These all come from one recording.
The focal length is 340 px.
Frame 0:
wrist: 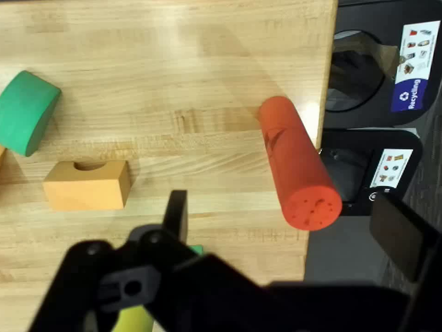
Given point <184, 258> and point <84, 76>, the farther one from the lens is point <84, 76>.
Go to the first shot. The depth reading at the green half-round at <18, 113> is 29.4 cm.
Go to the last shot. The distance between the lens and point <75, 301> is 8.4 cm.
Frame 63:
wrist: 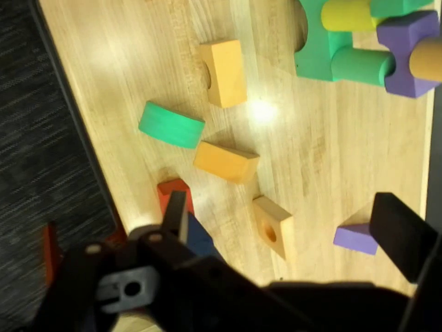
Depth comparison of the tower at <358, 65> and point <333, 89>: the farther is point <333, 89>.
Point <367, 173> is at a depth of 63.1 cm.
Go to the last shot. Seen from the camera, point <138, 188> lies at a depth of 44.5 cm.
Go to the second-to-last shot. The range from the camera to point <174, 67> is 31.6 cm.
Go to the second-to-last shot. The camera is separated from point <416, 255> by 12.7 cm.
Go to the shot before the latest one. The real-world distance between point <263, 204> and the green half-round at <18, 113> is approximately 26.4 cm.
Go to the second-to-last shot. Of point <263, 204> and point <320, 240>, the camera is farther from point <320, 240>.
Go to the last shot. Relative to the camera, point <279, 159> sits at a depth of 53.1 cm.
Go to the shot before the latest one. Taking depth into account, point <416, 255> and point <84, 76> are 30.3 cm apart.
